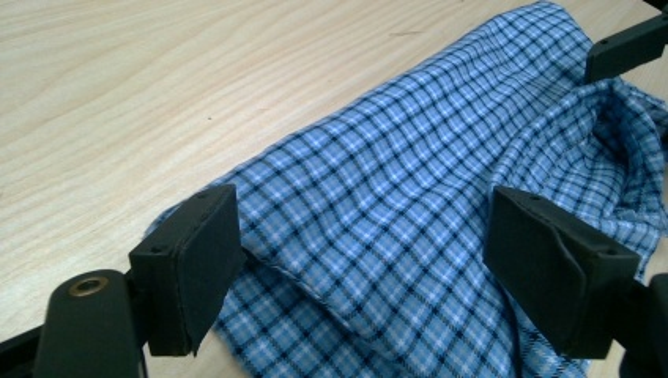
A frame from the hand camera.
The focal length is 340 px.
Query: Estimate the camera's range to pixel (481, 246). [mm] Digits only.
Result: 147
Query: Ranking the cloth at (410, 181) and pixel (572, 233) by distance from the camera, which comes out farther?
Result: cloth at (410, 181)
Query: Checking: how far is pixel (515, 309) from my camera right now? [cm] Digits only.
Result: 13.3
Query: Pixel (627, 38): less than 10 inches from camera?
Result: Yes
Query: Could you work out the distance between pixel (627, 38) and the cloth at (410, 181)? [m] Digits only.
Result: 0.142
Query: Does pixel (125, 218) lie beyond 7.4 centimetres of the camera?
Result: Yes
